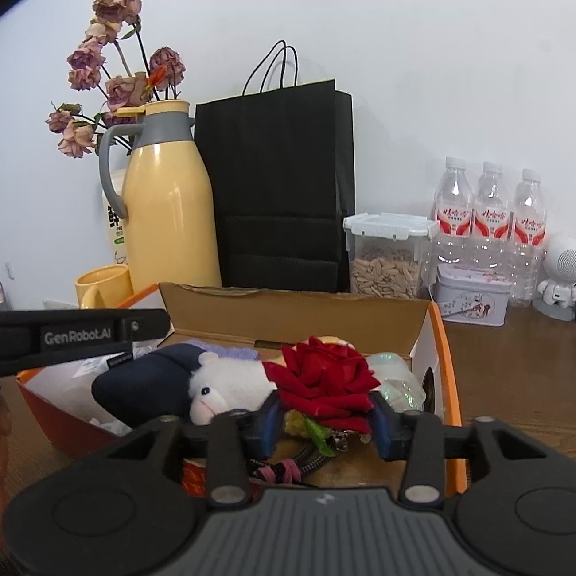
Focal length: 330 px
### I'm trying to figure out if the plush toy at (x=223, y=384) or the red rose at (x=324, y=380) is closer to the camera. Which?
The red rose.

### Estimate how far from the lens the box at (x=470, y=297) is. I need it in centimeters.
41.8 cm.

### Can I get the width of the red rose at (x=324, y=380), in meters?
0.044 m.

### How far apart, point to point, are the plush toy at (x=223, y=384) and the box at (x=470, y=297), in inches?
13.5 in.

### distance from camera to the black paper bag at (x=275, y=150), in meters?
0.435 m.

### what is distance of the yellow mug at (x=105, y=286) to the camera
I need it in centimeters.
39.3 cm.

